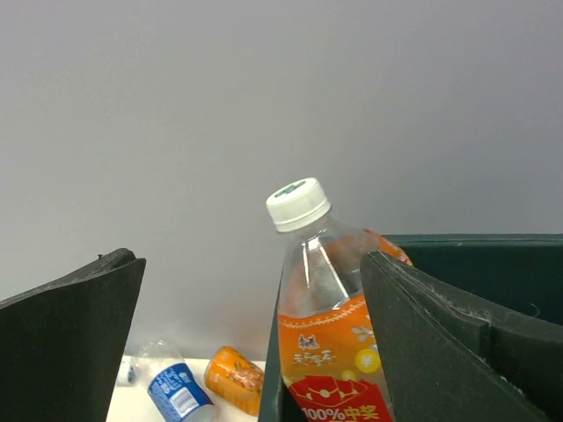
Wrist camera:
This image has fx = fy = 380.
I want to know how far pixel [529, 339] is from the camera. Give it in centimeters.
Its depth is about 6.4 centimeters.
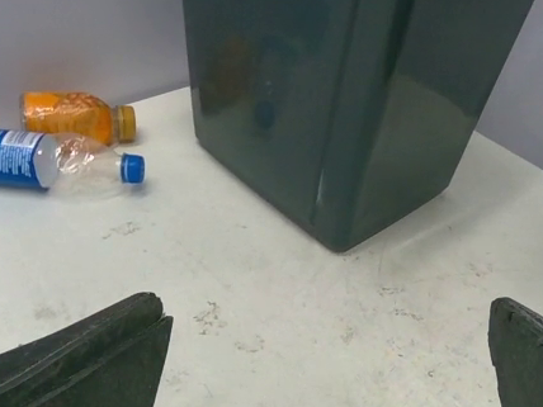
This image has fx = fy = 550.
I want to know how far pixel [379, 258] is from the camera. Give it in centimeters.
Its depth is about 57.4 centimeters.
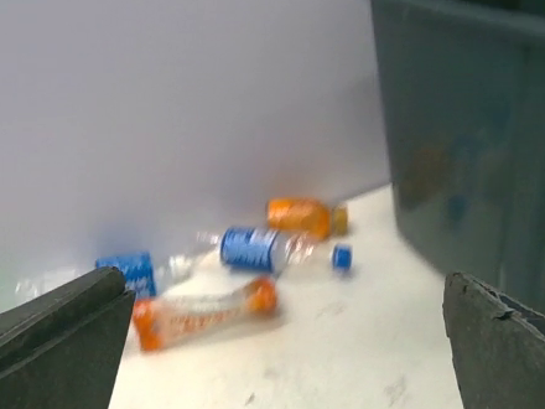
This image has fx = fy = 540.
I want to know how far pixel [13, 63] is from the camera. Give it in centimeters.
Its depth is about 59.2 centimeters.
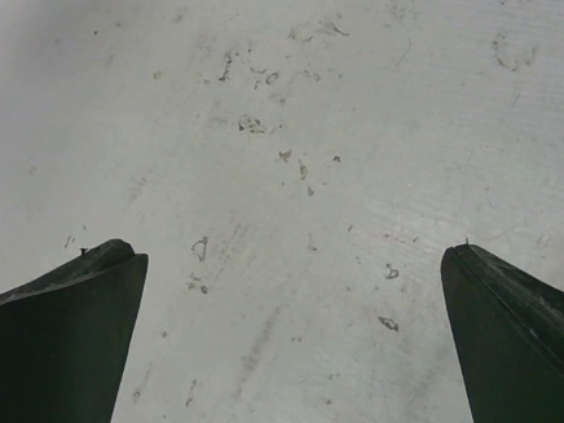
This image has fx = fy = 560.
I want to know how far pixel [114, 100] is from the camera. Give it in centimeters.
Its depth is about 41.4 centimeters.
